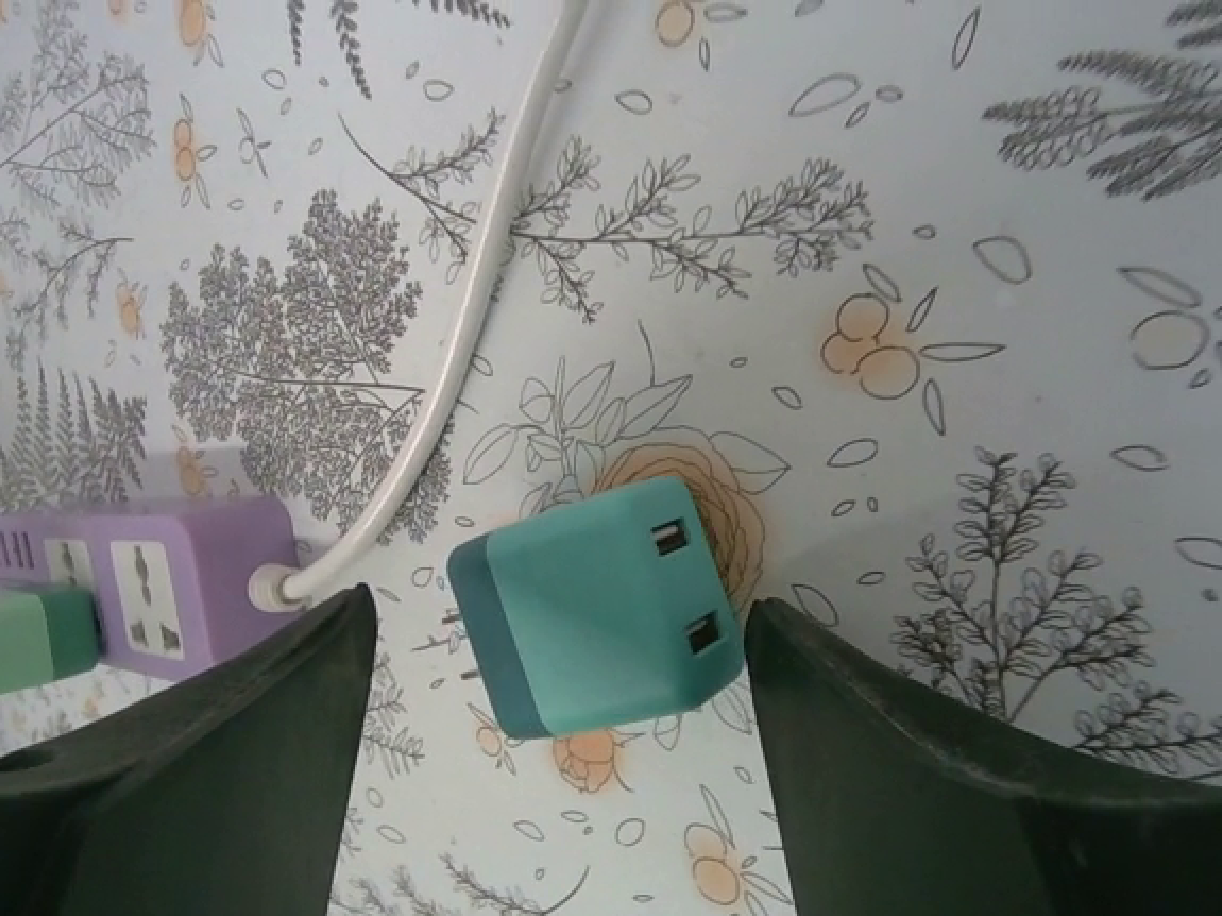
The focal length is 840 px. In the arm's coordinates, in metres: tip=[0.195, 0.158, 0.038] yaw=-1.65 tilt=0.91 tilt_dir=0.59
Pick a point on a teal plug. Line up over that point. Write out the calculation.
Teal plug: pixel (598, 617)
Going straight down, the gripper lands at: (559, 614)
Gap right in the image ~ 0.008 m
Gap up in the image ~ 0.001 m
Image right, in the arm's axes = (cos(yaw), sin(yaw)) = (cos(-1.65), sin(-1.65)) = (-0.079, -0.997)
Image up, in the arm's axes = (-sin(yaw), cos(yaw)) = (0.997, -0.079)
Move = gap right * image right + gap up * image up = 0.008 * (-0.079, -0.997) + 0.001 * (0.997, -0.079) = (0.000, -0.008) m
Target = tip + move = (0.195, 0.158) + (0.000, -0.008) = (0.195, 0.150) m
Distance to move = sqrt(0.000**2 + (-0.008)**2) = 0.008 m
Lined up already (within 0.02 m)? 0.008 < 0.02, so yes
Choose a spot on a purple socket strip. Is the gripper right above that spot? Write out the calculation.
Purple socket strip: pixel (141, 574)
Going straight down, the gripper lands at: (559, 614)
Gap right in the image ~ -0.148 m
Gap up in the image ~ -0.019 m (measured parallel to the ground, though from here the point appears above the landing spot)
Image right, in the arm's axes = (cos(yaw), sin(yaw)) = (cos(-1.65), sin(-1.65)) = (-0.079, -0.997)
Image up, in the arm's axes = (-sin(yaw), cos(yaw)) = (0.997, -0.079)
Move = gap right * image right + gap up * image up = -0.148 * (-0.079, -0.997) + (-0.019) * (0.997, -0.079) = (-0.007, 0.149) m
Target = tip + move = (0.195, 0.158) + (-0.007, 0.149) = (0.188, 0.307) m
Distance to move = sqrt((-0.007)**2 + 0.149**2) = 0.149 m
Lined up (within 0.02 m)? 0.149 >= 0.02, so no
